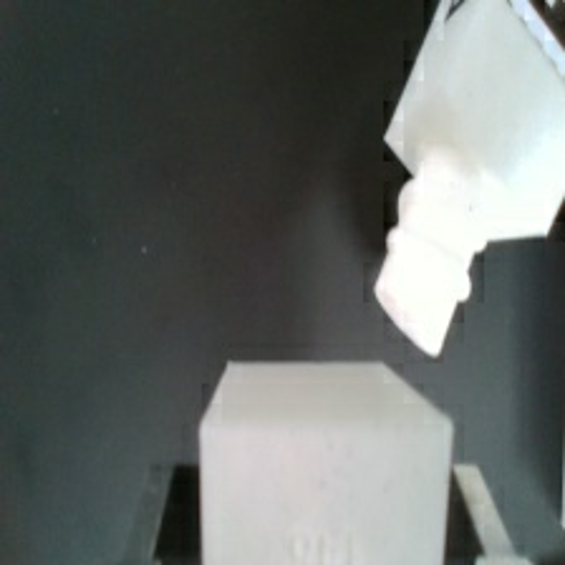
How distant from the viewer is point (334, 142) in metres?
0.134

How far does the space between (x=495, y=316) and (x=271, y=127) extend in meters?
0.087

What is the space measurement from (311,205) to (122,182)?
0.210 feet

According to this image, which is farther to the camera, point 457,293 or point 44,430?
point 44,430

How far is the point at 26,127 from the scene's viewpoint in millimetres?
133

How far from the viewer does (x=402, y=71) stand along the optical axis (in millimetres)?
131

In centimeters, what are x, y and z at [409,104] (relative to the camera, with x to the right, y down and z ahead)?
(3.8, -3.0, 12.3)

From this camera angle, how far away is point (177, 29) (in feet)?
0.424

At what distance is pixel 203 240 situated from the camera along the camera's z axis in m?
0.138

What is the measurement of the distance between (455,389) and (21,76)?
16.0 centimetres

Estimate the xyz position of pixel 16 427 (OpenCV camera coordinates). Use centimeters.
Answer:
(-9.8, 3.1, 14.5)

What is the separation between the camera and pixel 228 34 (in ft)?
0.425

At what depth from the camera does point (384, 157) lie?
5.29 inches

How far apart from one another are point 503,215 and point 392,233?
0.097 ft

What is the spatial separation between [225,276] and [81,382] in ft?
0.185

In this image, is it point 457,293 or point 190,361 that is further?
point 190,361

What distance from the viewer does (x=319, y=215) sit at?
0.448ft

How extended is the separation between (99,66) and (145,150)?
0.80 inches

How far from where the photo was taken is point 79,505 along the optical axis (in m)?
0.149

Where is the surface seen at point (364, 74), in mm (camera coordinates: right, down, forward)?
(26, -38, 131)
